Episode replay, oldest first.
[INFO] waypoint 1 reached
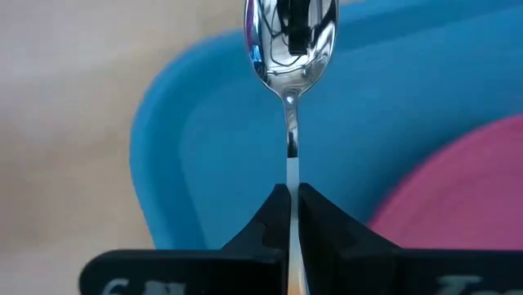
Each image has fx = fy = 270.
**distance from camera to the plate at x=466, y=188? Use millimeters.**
~171 mm

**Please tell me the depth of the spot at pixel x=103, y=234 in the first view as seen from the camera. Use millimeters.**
~165 mm

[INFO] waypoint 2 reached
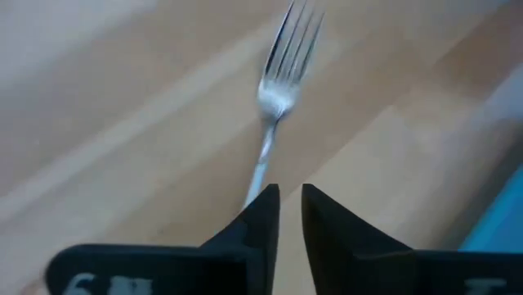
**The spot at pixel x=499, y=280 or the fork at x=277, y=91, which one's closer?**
the spot at pixel x=499, y=280

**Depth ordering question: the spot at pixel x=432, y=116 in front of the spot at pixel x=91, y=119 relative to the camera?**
no

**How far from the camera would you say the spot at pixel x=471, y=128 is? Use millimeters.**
~208 mm

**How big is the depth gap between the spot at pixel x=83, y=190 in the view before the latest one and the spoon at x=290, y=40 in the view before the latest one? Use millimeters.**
~61 mm

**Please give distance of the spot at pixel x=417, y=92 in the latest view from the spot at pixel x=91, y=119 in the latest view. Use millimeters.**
~221 mm

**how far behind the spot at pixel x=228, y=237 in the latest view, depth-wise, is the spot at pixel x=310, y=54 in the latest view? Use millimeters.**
~120 mm

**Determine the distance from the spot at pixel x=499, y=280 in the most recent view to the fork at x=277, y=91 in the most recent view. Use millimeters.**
~150 mm

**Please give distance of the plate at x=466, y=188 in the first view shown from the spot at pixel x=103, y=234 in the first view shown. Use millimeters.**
~235 mm

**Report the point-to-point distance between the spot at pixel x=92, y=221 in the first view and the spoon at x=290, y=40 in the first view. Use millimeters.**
~158 mm

